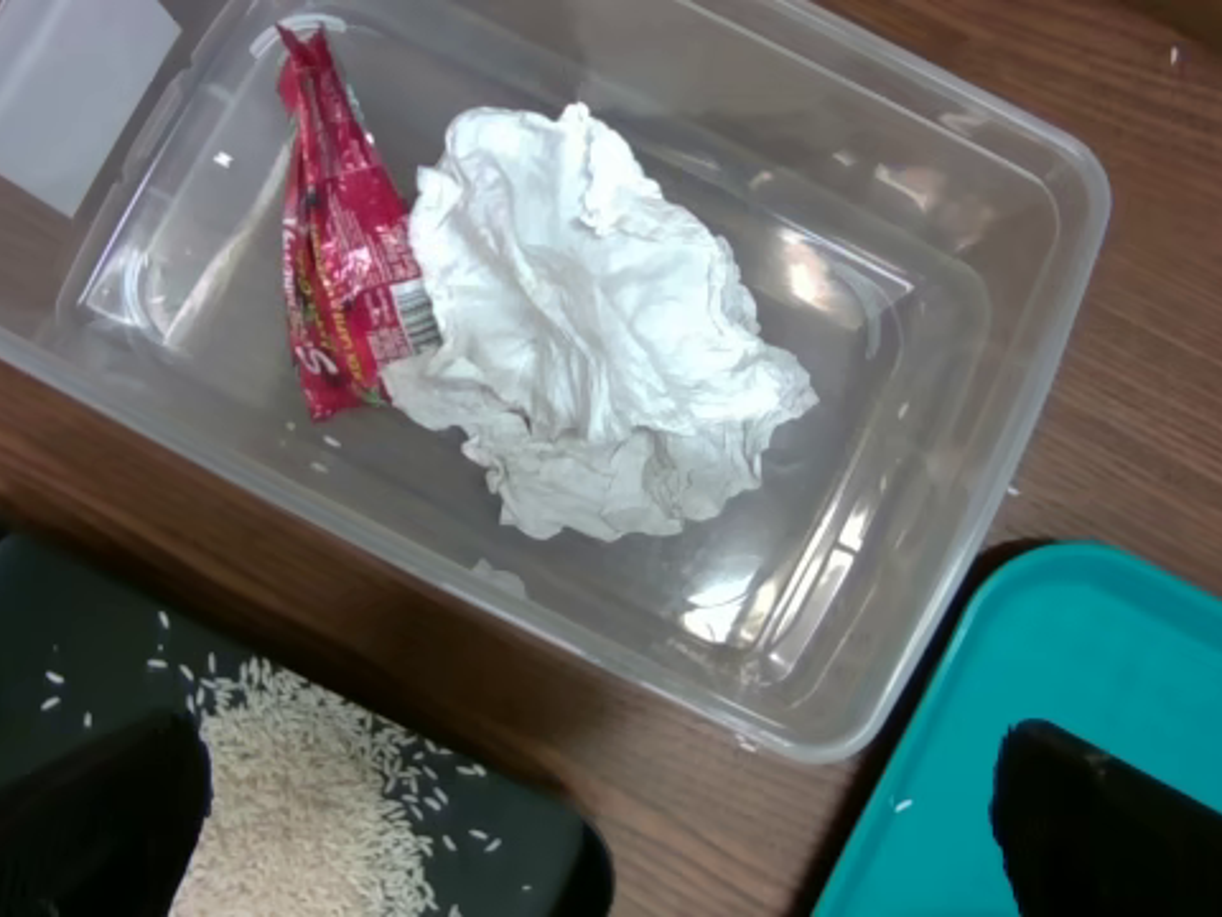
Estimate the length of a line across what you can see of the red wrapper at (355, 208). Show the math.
True size ≈ 4.3 cm
Opposite edges: (283, 227), (399, 198)
Apparent size = √((399 - 283)² + (227 - 198)²) = 120 px
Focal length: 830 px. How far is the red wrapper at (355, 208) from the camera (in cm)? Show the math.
Depth = focal length × true size / apparent size = 830 × 4.3 / 120 = 29.7 cm
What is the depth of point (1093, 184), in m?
0.225
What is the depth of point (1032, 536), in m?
0.322
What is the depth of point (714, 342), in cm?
30.0
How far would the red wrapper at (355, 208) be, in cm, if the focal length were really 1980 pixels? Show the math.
Depth = focal length × true size / apparent size = 1980 × 4.3 / 120 = 71.0 cm
